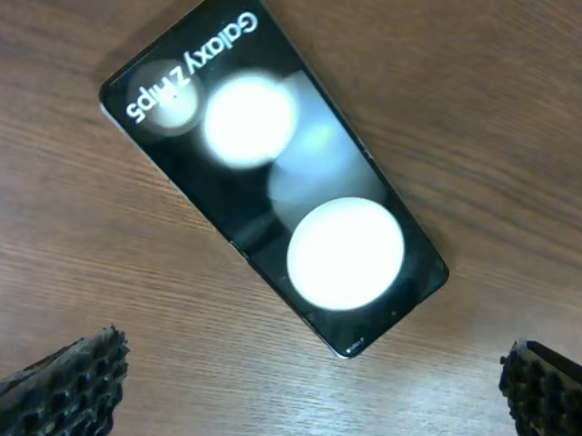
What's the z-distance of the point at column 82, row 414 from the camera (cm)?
~8.4 centimetres
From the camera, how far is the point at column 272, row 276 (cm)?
~19.0 centimetres
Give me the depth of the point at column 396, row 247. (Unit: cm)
~19.5 centimetres
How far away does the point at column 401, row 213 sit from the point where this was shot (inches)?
~7.5 inches
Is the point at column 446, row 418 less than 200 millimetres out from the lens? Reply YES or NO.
NO
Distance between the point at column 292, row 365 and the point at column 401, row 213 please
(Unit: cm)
~9.5 centimetres
